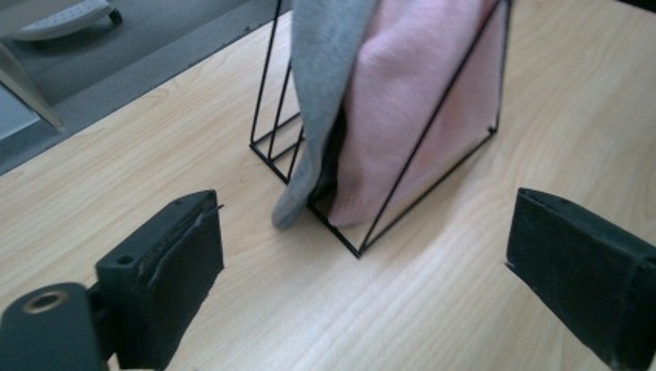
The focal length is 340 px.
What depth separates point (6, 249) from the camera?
11.71 inches

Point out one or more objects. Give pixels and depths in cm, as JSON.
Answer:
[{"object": "cloth-stuffed rack", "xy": [403, 139], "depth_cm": 20.1}]

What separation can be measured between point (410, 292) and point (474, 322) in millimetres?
48

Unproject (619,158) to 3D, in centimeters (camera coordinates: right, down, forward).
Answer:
(26.8, -2.5, 30.7)

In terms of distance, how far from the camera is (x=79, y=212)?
31.3 centimetres

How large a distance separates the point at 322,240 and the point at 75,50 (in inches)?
66.75

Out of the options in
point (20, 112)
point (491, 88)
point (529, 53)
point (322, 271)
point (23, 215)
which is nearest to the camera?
point (491, 88)

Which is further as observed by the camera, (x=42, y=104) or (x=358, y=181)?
(x=42, y=104)

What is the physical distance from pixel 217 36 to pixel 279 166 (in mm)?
1321

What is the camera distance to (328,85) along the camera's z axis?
0.181 m

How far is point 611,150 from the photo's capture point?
311 mm

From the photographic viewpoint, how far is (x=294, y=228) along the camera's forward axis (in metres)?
0.292

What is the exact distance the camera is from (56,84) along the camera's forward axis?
1.320 meters

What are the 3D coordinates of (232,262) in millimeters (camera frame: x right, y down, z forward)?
(-79, 63, 278)

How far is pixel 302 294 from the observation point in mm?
261

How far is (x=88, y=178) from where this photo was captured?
13.16 inches

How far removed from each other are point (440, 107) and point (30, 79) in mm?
1697
